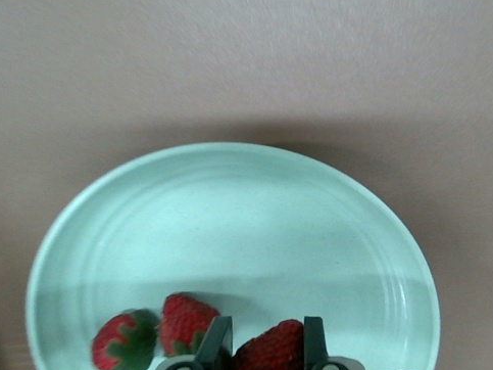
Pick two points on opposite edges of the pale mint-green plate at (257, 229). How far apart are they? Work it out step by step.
Physical size ≈ 17.8 cm
Edge pixels: (32, 273), (423, 257)
Apparent size = √((423 - 32)² + (273 - 257)²) = 391 px
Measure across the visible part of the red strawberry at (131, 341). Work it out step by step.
Physical size ≈ 2.8 cm
Edge pixels: (94, 338), (154, 344)
Apparent size = √((154 - 94)² + (344 - 338)²) = 60 px
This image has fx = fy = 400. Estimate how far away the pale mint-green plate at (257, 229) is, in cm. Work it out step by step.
Depth = focal length · physical size / apparent size = 400 · 17.8 / 391 = 18.2 cm
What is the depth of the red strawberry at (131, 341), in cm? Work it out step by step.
Depth = focal length · physical size / apparent size = 400 · 2.8 / 60 = 18.7 cm
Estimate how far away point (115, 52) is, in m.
0.178
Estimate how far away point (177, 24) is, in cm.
17.4
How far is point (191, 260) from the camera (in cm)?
20.1
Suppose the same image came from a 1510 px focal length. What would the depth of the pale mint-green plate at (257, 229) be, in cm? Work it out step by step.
Depth = focal length · physical size / apparent size = 1510 · 17.8 / 391 = 68.7 cm
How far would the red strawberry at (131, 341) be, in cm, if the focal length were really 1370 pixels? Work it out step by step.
Depth = focal length · physical size / apparent size = 1370 · 2.8 / 60 = 63.9 cm
